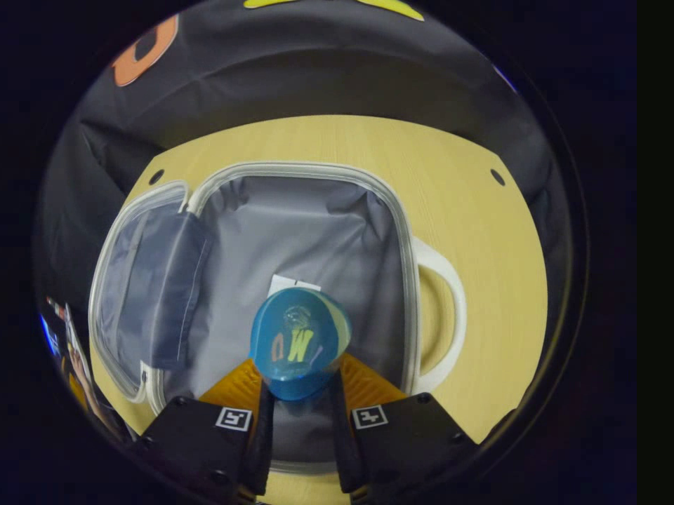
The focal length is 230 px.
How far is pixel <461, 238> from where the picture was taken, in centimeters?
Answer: 27.8
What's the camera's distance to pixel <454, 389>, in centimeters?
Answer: 19.1
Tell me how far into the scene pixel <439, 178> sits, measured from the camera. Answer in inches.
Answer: 13.0
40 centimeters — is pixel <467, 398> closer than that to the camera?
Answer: yes
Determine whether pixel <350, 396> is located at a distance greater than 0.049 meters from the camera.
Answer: yes
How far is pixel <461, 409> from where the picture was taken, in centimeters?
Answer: 17.7
